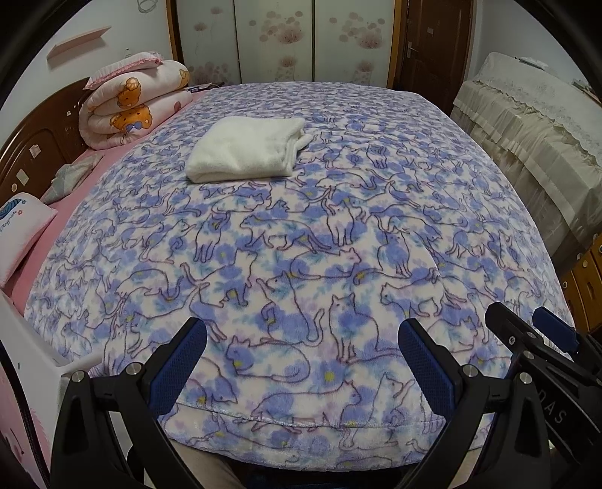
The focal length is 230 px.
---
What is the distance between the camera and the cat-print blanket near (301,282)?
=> The depth is 34.6 cm.
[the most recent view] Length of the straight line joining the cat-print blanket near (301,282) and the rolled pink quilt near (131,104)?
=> approx 116.2 cm
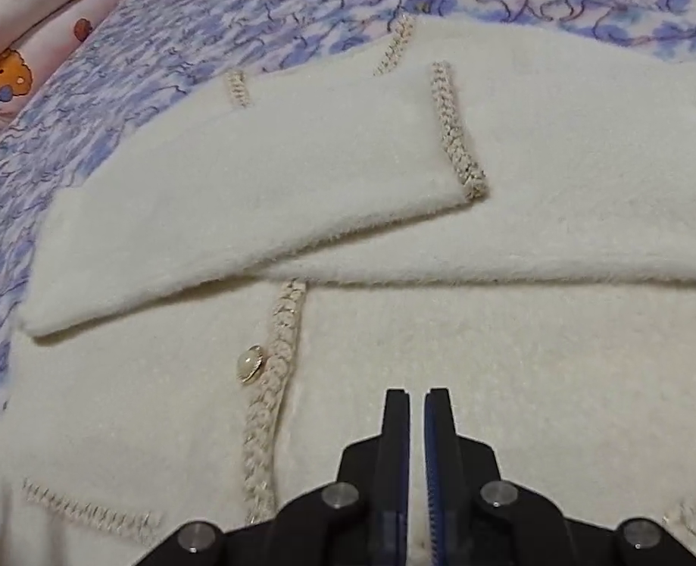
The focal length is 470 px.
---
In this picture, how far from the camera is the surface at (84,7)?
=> Maybe 106.2 cm.
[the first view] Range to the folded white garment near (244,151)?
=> I'd estimate 50.4 cm.
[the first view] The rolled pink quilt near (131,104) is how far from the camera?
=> Approximately 70.0 cm.
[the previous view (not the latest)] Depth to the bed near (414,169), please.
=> It's about 53.0 cm away.
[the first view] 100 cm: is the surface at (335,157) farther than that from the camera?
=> No.
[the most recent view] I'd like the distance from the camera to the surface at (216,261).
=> Maybe 29.0 cm.
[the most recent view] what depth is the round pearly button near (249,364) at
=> 24.0 cm or so.
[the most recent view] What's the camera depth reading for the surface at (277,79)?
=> Depth: 41.1 cm.
